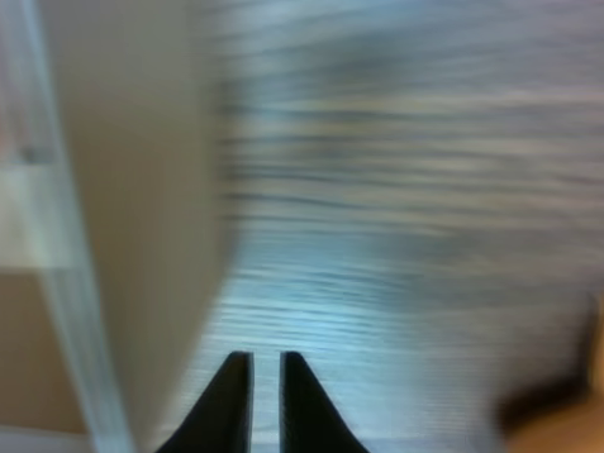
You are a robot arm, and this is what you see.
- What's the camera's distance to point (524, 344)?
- 189 millimetres.
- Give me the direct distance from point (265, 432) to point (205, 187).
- 140 millimetres.
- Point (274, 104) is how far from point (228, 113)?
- 18 millimetres.
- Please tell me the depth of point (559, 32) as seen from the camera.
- 143 millimetres.
